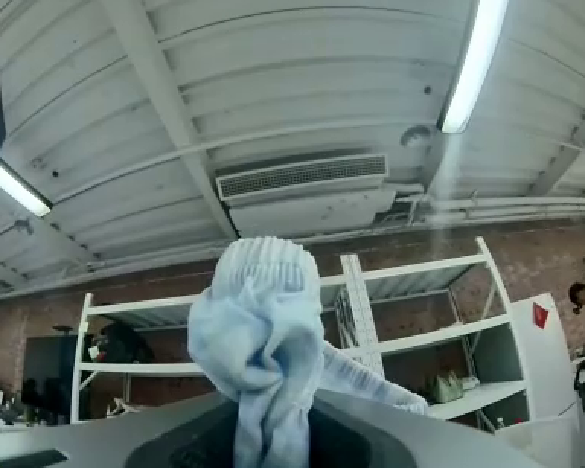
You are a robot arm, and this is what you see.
Find the distance between the surface at (108, 173) and the surface at (401, 328). Tell me briefly.
Answer: Approximately 2.84 meters.
Out of the surface at (110, 191) and the surface at (210, 64), which one is the farther away? Answer in a sentence.
Answer: The surface at (110, 191) sits farther back.
Say how much deeper the surface at (476, 139) sits than the surface at (143, 165). Tell me briefly.
Answer: 0.40 meters more distance.
What's the depth of the surface at (108, 173) in this frame? Answer in a sentence.
Answer: Its depth is about 1.63 meters.
How far is the surface at (317, 201) from me, looking through this camera? Tell me briefly.
Answer: Somewhere near 1.89 meters.
From where this photo was taken, how far away is the surface at (401, 328)? Tell me briefly.
Answer: Around 1.78 meters.
